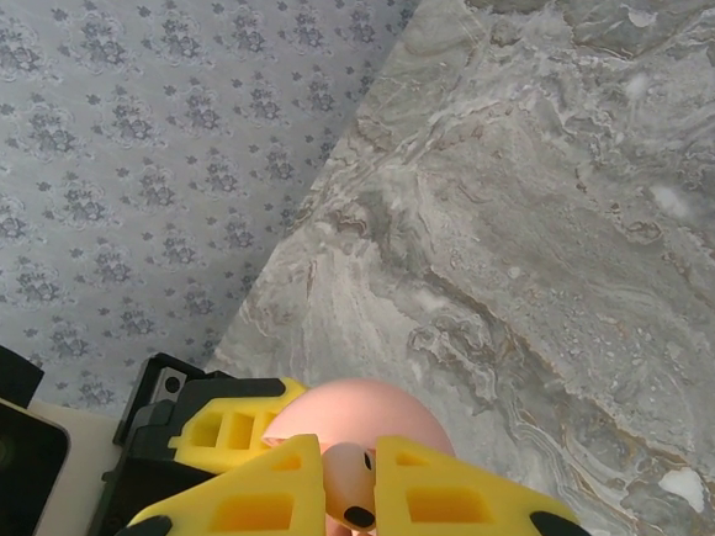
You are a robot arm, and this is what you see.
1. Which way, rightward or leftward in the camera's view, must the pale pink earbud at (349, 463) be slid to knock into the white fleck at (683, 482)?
rightward
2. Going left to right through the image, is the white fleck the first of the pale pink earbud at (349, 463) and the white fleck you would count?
no
